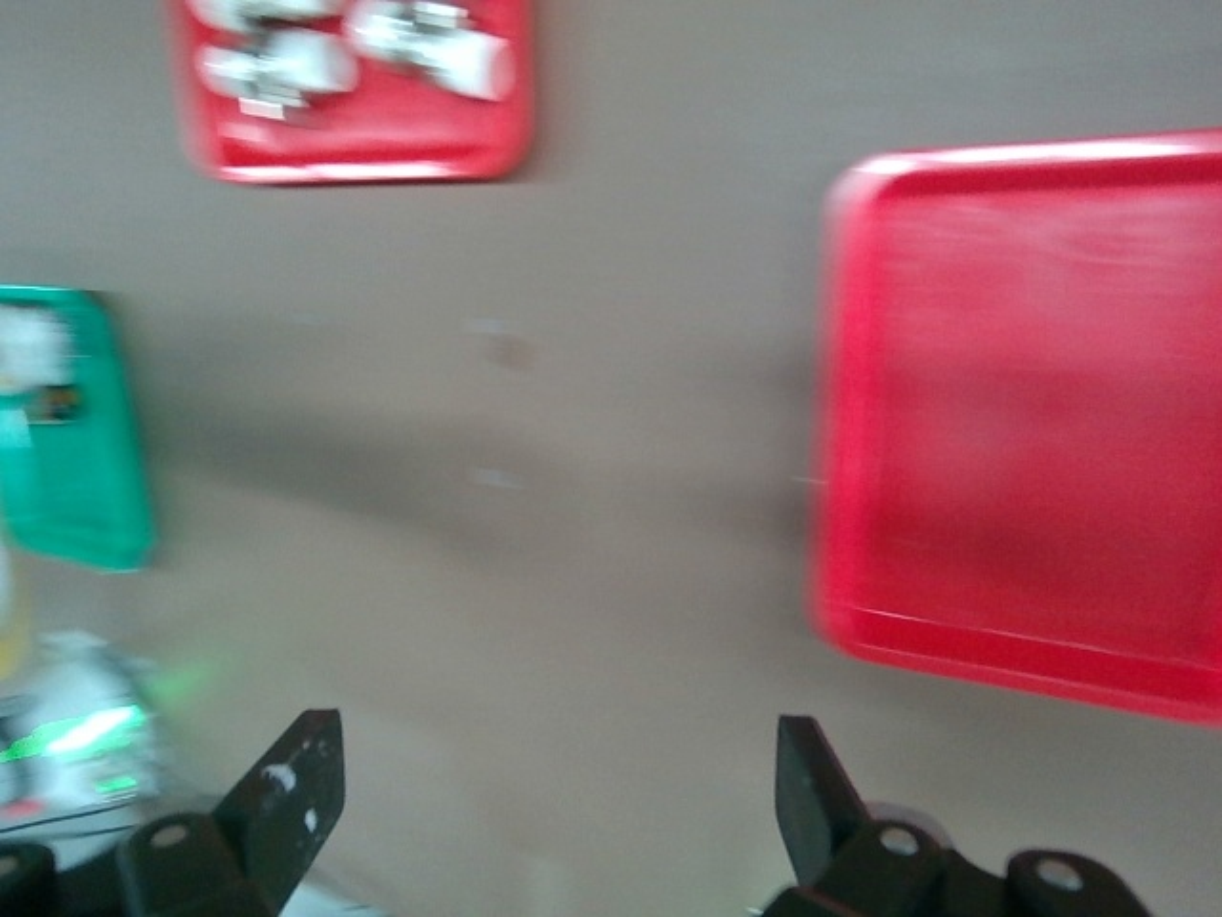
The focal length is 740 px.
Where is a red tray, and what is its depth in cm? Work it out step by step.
Position in the image: (1024, 457)
Edge pixels: (1016, 146), (1016, 686)
Span in the image = 686 - 146 = 540 px
Real span: about 33.7 cm
Depth = focal length * real span / span in the image = 740 * 33.7 / 540 = 46.2 cm
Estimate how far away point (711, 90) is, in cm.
48.7
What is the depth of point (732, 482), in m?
0.557
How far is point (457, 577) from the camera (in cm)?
70.0
